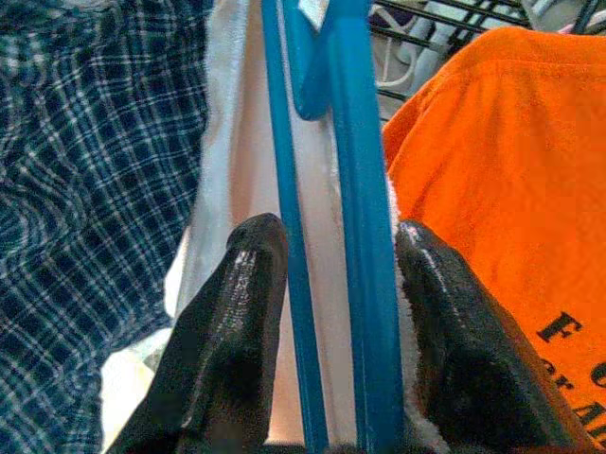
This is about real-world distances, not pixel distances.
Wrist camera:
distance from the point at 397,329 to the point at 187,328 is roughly 3.9 cm
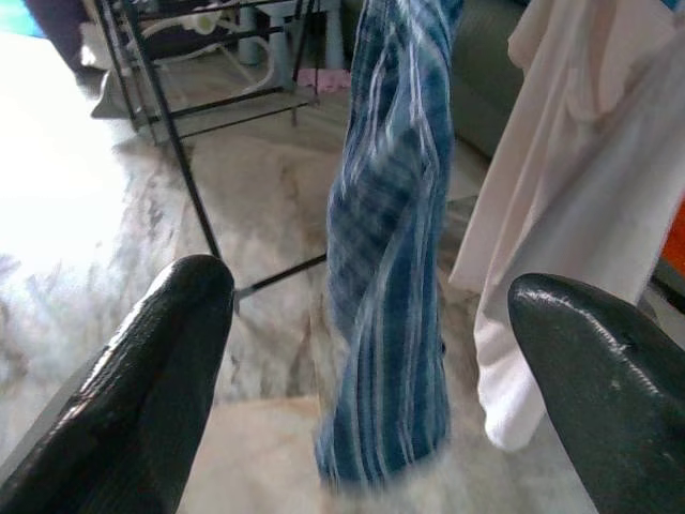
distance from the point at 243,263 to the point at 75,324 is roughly 36.3 cm
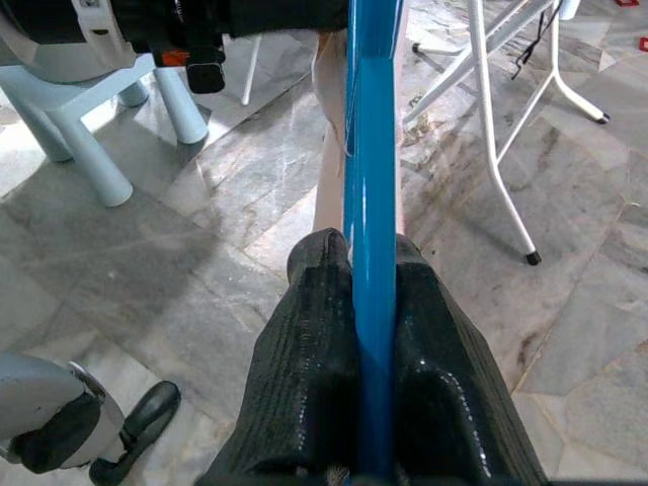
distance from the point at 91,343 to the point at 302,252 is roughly 91.1 cm
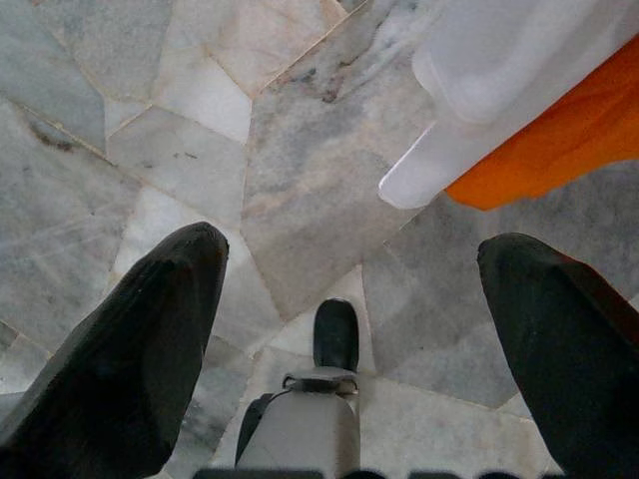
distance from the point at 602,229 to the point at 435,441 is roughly 42.4 cm
